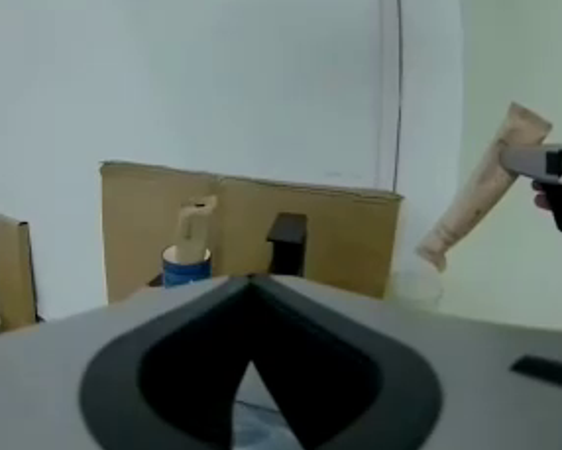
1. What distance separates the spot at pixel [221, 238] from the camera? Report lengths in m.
0.554 meters.
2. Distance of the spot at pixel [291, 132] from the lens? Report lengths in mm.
494 millimeters.
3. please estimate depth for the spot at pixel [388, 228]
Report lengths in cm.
47.3 centimeters.
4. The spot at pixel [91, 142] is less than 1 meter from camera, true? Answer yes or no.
Yes.
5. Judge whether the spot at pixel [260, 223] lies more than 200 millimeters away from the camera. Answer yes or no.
Yes.
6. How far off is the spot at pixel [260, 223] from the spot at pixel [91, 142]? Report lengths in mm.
457 millimeters.
